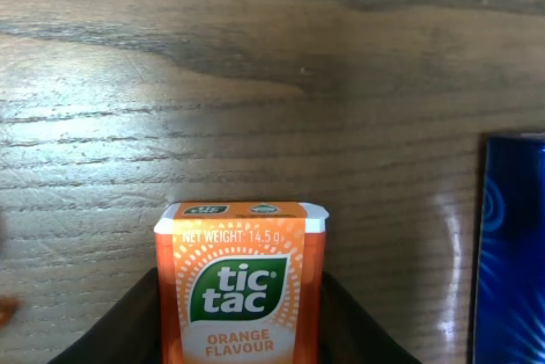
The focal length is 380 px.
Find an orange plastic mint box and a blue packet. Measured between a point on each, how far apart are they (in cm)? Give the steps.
Orange plastic mint box: pixel (238, 249), depth ≈ 7.8 cm
Blue packet: pixel (543, 301), depth ≈ 8.4 cm
Offset in the image plane ≈ 7.0 cm
Depth offset = 8.4 - 7.8 = 0.6 cm
Straight-line distance = √(offset in the image plane² + depth offset²) = √(7.0² + 0.6²) = 7.0 cm
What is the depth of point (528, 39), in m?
0.10
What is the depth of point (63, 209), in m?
0.09
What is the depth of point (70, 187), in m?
0.09
